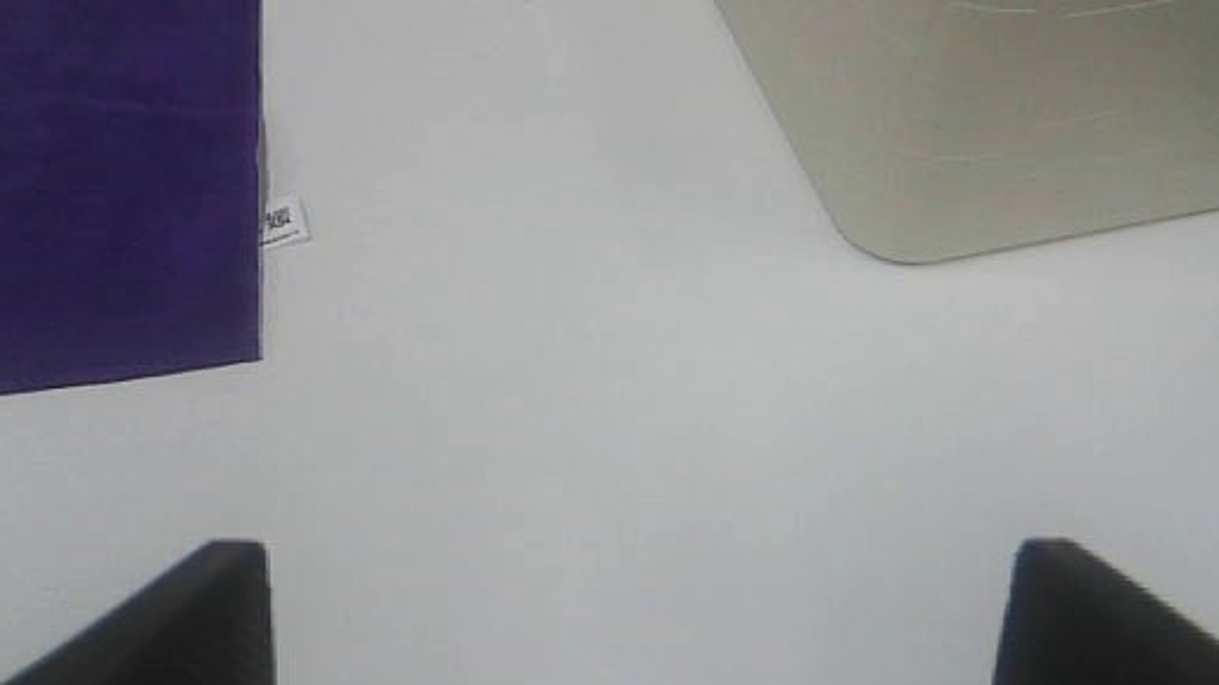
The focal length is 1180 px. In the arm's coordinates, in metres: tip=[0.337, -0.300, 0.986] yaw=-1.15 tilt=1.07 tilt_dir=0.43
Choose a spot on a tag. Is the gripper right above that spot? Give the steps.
Tag: pixel (288, 228)
Going straight down, the gripper lands: below the picture
Offset right in the picture ~ -0.134 m
Offset up in the picture ~ 0.279 m
Picture right, in the arm's axes = (cos(yaw), sin(yaw)) = (cos(-1.15), sin(-1.15)) = (0.408, -0.913)
Picture up, in the arm's axes = (-sin(yaw), cos(yaw)) = (0.913, 0.408)
Move = offset right * picture right + offset up * picture up = -0.134 * (0.408, -0.913) + 0.279 * (0.913, 0.408) = (0.200, 0.236) m
Goal = tip + move = (0.337, -0.300) + (0.200, 0.236) = (0.537, -0.064) m
Distance to move = sqrt(0.200**2 + 0.236**2) = 0.309 m
Lined up (within 0.02 m)? 0.309 >= 0.02, so no
